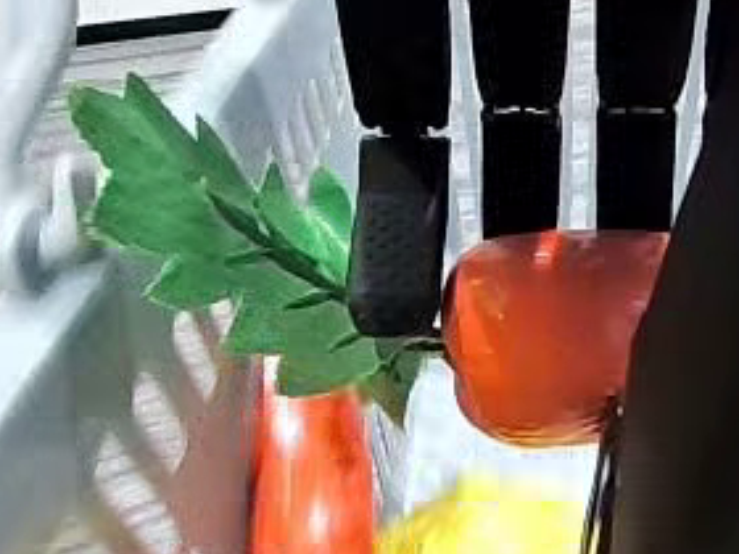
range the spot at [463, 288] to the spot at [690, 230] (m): 0.052
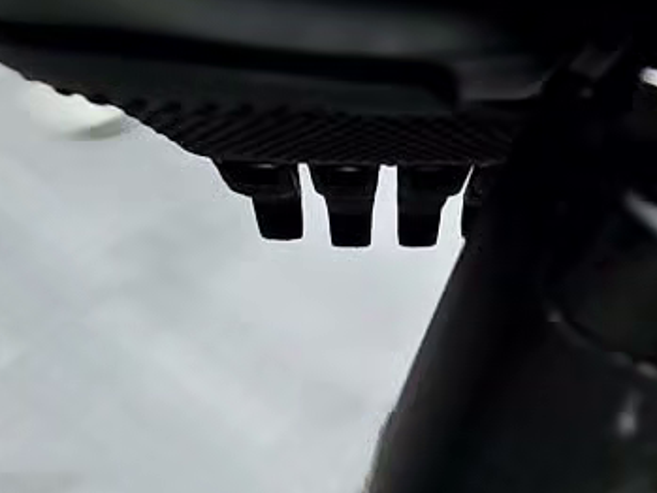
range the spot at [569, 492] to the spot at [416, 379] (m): 0.021
